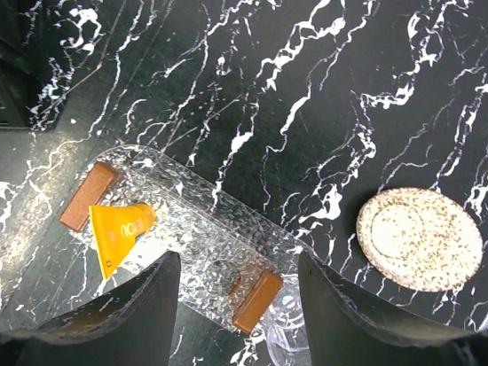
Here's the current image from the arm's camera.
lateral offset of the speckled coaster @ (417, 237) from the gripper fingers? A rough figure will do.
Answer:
21cm right
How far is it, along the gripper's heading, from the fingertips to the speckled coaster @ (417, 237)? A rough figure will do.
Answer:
16cm
